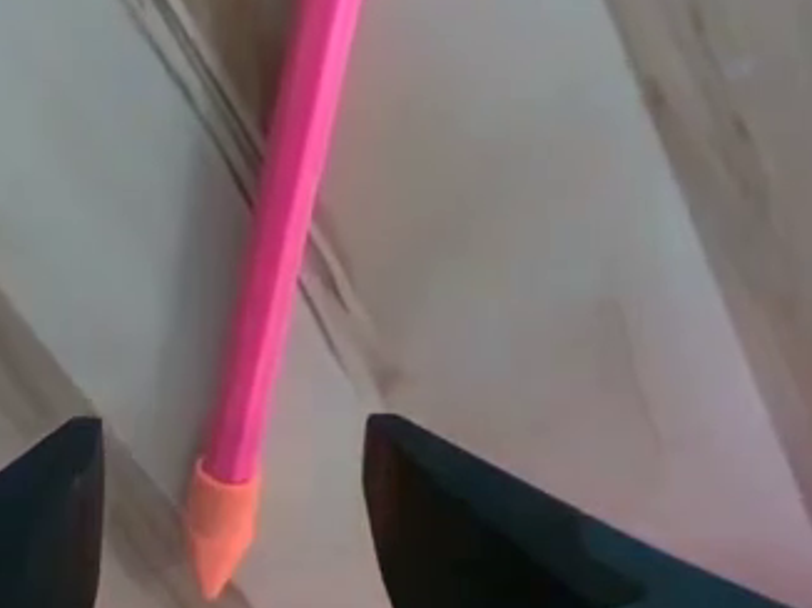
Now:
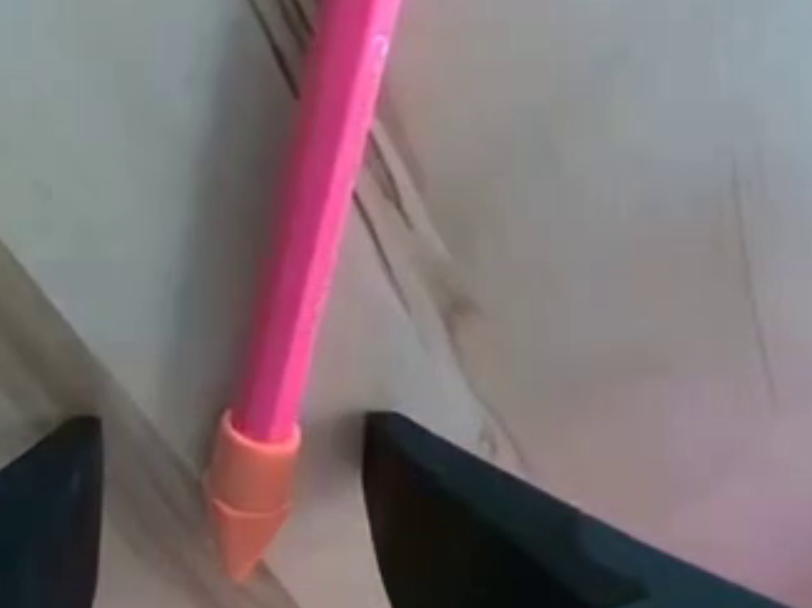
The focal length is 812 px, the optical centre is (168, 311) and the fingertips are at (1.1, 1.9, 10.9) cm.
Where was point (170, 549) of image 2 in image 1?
[155, 569]
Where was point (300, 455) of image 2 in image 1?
[260, 494]
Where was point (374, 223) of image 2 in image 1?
[318, 307]
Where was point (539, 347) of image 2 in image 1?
[456, 407]
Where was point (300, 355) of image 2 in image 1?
[259, 405]
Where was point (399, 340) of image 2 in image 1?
[342, 401]
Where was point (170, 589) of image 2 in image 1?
[154, 604]
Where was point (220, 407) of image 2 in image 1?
[195, 453]
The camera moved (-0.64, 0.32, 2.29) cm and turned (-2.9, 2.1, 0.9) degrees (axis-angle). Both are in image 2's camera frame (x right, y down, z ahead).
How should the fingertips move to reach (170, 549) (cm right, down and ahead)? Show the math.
Match in image 1: (155, 569)
Lens distortion: small
Corrected for the turn = (155, 569) rotated by (2.9, -2.1, -0.9) degrees = (129, 525)
Disparity in x = 129 - 170 = -41 px
Pixels from centre = 129 - 168 = -39 px
Depth = (focal length * move right - pixels from centre * move ahead) / disparity = (812 * (-0.64) - (-39) * 2.29) / (-41) = (-519.68 - (-89.31)) / (-41) = -430.37 / (-41) = 10.5 cm
Right of the camera = (x - centre x) * depth / focal length = (170 - 168) * 10.5 / 812 = 0.0 cm
Down from the camera = (y - centre y) * depth / focal length = (549 - 311) * 10.5 / 812 = 3.1 cm
From the fingertips = (right, down, depth) - fingertips = (0.0, 3.1, 10.5) - (1.1, 1.9, 10.9) = (-1.1, 1.2, -0.4) cm
Between the fingers? maybe
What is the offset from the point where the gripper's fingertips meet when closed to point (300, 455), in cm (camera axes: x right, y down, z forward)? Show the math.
Match in image 1: (260, 494)
Lens distortion: small
Corrected for the turn = (260, 494) rotated by (2.9, -2.1, -0.9) degrees = (232, 449)
Disparity in x = 232 - 300 = -68 px
Pixels from centre = 232 - 168 = 64 px
Depth = (focal length * move right - pixels from centre * move ahead) / disparity = (812 * (-0.64) - 64 * 2.29) / (-68) = (-519.68 - 146.56) / (-68) = -666.24 / (-68) = 9.8 cm
Right of the camera = (x - centre x) * depth / focal length = (300 - 168) * 9.8 / 812 = 1.6 cm
Down from the camera = (y - centre y) * depth / focal length = (455 - 311) * 9.8 / 812 = 1.7 cm
From the fingertips = (right, down, depth) - fingertips = (1.6, 1.7, 9.8) - (1.1, 1.9, 10.9) = (0.5, -0.2, -1.1) cm
Between the fingers? yes
